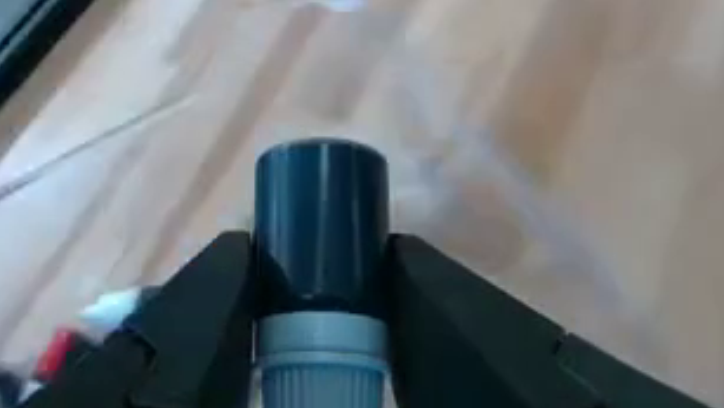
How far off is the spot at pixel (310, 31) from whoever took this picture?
391 mm.
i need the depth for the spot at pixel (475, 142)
338 mm.
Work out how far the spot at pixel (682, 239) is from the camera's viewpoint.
300 mm.
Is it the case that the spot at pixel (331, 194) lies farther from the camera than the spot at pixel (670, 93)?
No.
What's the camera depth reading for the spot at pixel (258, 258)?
100 mm.
